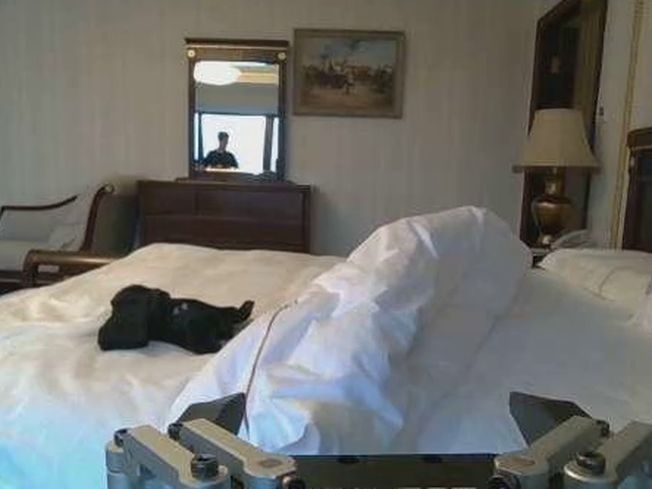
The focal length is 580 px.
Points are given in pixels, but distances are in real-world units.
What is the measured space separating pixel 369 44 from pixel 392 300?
3.79 m

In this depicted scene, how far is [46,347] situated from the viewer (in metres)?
1.00

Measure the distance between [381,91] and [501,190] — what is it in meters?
1.15

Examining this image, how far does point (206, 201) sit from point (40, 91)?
161.3 cm

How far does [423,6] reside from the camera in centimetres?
420.3

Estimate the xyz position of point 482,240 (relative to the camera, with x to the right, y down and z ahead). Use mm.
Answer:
(326, -9, 1193)

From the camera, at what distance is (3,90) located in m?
4.38

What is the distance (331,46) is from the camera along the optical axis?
4.25 metres

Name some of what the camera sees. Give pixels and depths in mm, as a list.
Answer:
- clothes (171, 319): 1112 mm

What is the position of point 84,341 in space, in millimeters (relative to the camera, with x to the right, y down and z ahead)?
(-432, 174, 1043)

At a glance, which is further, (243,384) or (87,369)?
(87,369)

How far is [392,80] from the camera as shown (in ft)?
13.97

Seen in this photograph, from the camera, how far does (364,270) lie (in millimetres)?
911

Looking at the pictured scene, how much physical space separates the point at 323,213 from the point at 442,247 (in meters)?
3.38

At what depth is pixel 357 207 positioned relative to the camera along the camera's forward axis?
4.37m

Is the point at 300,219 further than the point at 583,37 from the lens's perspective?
Yes

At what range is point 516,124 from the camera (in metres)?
4.26

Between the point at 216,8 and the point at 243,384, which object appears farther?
the point at 216,8
